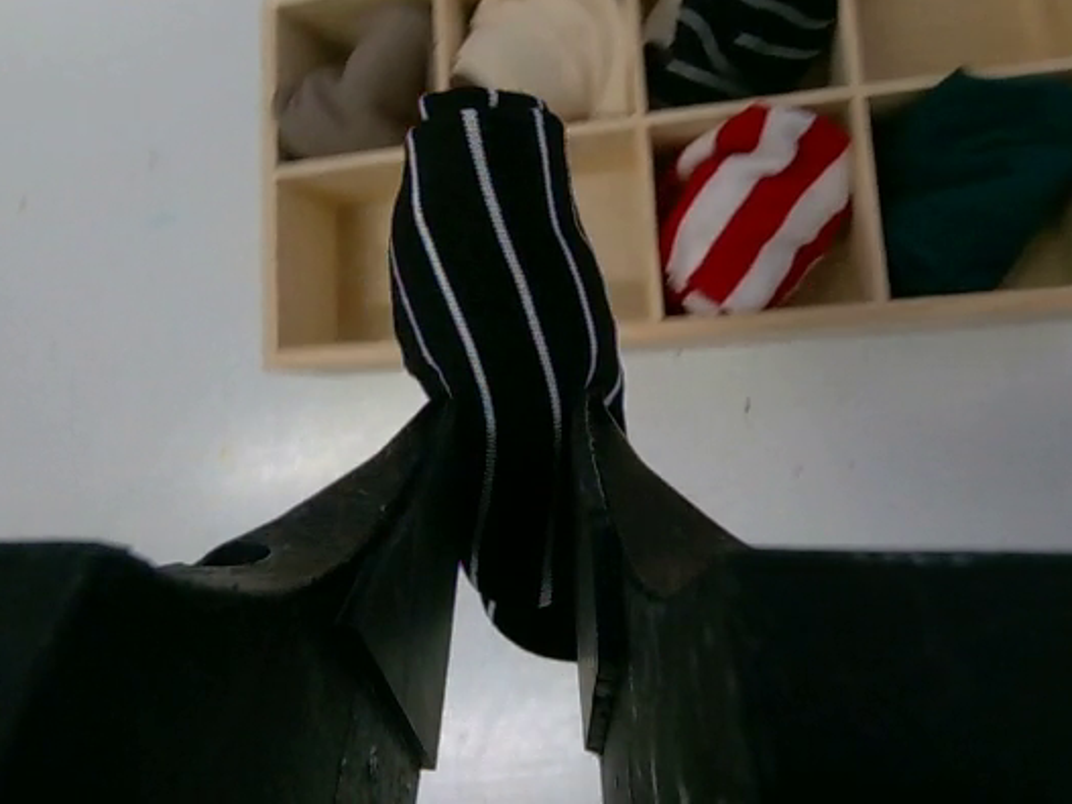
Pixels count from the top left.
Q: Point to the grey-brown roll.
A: (x=359, y=94)
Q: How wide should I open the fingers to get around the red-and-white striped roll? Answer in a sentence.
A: I'd estimate 0.067 m.
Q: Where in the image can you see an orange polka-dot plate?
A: I can't tell, because I don't see any orange polka-dot plate.
